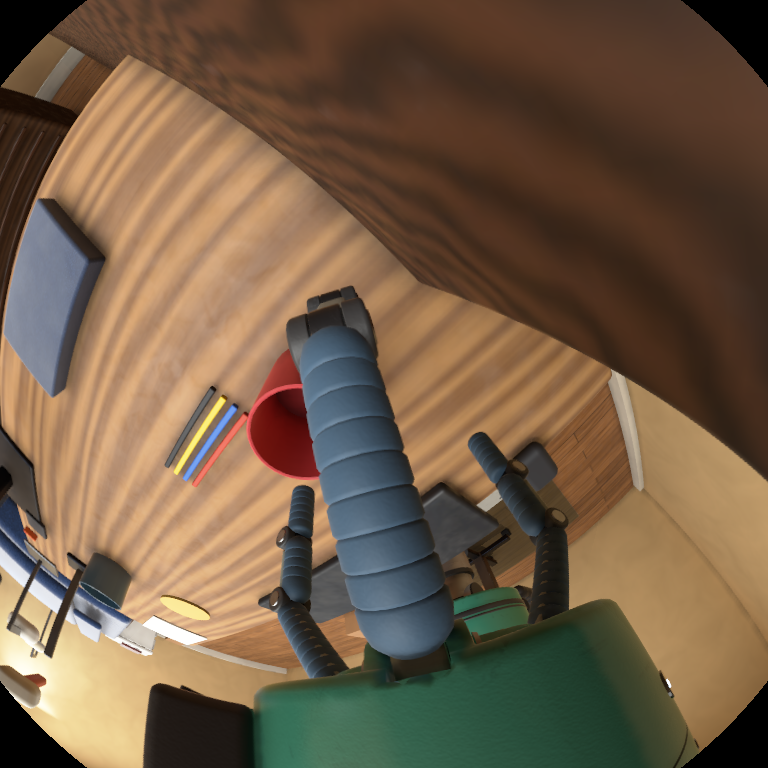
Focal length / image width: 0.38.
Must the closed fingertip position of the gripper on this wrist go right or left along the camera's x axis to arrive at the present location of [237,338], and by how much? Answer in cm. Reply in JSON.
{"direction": "left", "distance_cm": 14.5}

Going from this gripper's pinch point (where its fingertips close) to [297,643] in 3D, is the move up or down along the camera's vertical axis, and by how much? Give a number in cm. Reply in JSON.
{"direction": "down", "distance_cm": 8.2}

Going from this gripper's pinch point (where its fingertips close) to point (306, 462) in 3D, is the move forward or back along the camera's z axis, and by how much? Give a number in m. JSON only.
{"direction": "forward", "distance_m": 0.076}

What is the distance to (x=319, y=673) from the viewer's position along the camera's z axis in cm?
6.6

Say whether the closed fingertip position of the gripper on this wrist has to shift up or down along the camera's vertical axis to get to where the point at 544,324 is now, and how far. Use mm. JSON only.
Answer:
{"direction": "up", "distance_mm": 47}

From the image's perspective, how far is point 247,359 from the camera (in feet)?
0.927

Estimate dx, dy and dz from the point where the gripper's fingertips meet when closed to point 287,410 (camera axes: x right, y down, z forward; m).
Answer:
(-0.101, 0.004, 0.135)

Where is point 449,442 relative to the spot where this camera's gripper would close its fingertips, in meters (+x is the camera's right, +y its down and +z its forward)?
(0.089, 0.051, 0.193)

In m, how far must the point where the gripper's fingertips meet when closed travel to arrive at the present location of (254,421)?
0.110

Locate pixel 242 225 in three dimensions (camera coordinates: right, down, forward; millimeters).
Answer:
(-134, -150, 226)

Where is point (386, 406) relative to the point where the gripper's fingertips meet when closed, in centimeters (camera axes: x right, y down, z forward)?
(0.5, -2.1, -12.3)

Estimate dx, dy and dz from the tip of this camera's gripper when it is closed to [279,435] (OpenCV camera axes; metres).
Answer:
(-0.095, 0.024, 0.089)

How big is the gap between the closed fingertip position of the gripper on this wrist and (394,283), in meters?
0.159

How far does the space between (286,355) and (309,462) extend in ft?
0.332

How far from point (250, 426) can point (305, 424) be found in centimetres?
10.2

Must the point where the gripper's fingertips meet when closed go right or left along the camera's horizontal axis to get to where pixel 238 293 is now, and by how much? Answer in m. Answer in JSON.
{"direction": "left", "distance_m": 0.138}

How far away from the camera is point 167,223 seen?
207mm

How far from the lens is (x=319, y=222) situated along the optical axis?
23.9 cm

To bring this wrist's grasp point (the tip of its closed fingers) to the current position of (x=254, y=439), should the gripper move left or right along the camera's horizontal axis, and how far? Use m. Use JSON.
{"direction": "left", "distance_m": 0.099}

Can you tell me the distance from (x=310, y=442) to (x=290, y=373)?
91 mm
